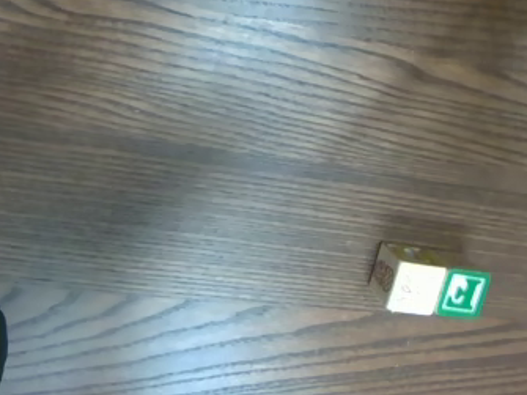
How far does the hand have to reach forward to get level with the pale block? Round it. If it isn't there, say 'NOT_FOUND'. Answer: Estimated 15 centimetres.
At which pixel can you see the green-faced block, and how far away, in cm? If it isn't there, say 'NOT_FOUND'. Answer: 463,291, 30 centimetres
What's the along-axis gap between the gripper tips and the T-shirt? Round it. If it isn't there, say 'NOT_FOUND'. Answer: NOT_FOUND
